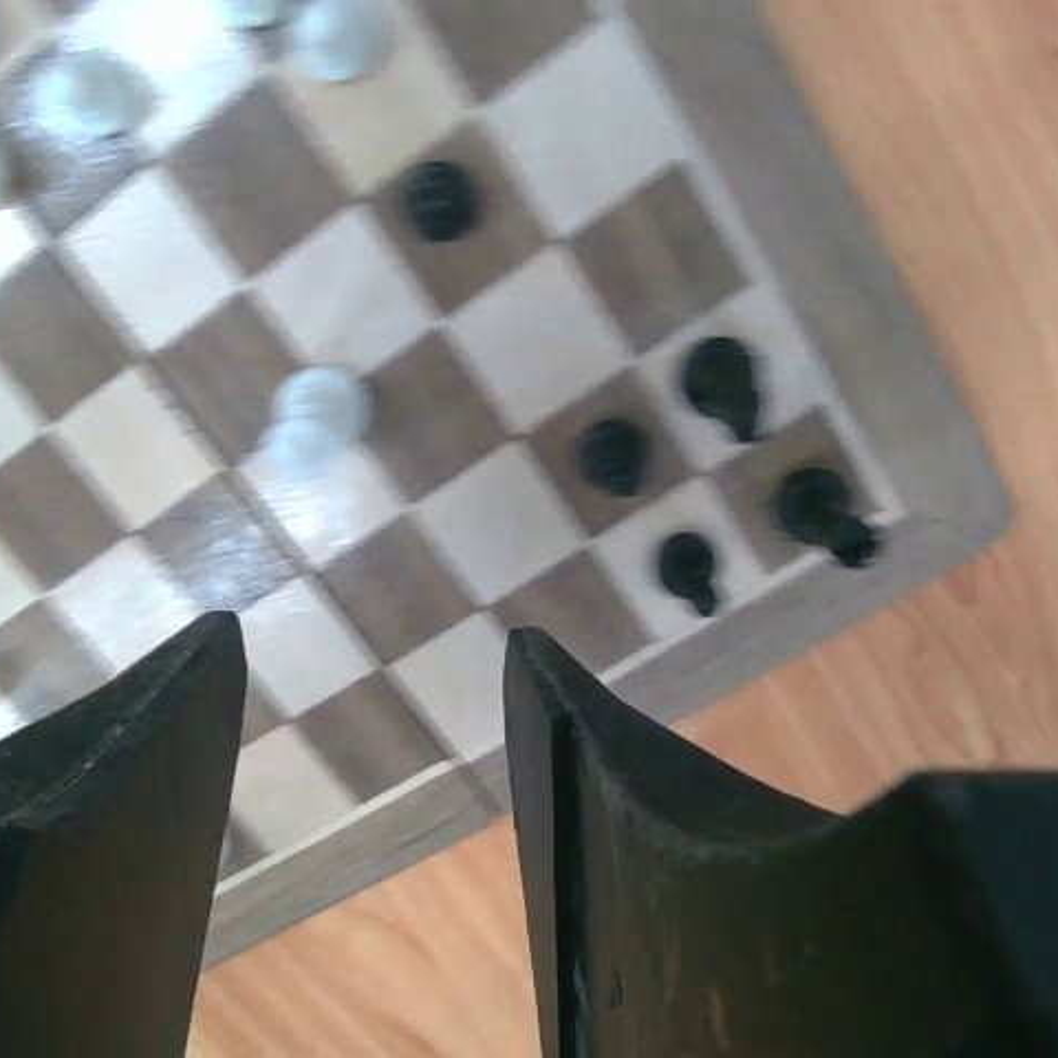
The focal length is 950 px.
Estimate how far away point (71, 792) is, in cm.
7.9
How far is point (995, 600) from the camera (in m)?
0.25
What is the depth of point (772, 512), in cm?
21.5
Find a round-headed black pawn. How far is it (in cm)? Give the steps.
Position in the image: (439, 186)
Edges: (440, 162), (440, 241)
Size in pixels = 241 - 162 = 79 px
Real size ~ 1.5 cm
Distance = focal length * real size / size in pixels = 950 * 1.5 / 79 = 18.0 cm
